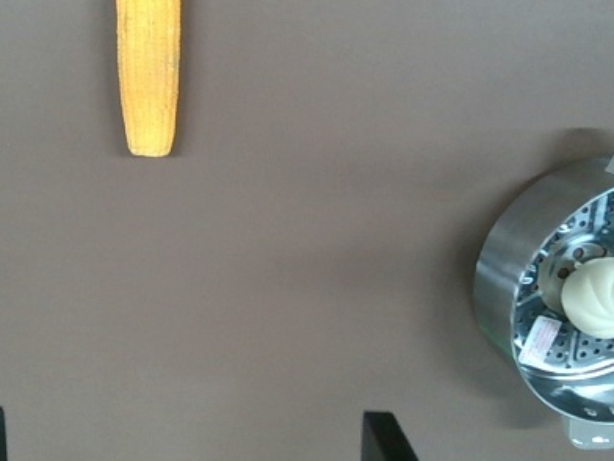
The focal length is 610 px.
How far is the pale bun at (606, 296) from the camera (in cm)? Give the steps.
Real span ~ 7.7 cm
Edge pixels: (606, 257), (606, 339)
Apparent span = 339 - 257 = 82 px
Depth = focal length * real span / apparent span = 610 * 7.7 / 82 = 57.3 cm
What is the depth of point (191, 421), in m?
0.621
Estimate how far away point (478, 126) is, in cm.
55.0
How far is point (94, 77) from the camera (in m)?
0.520
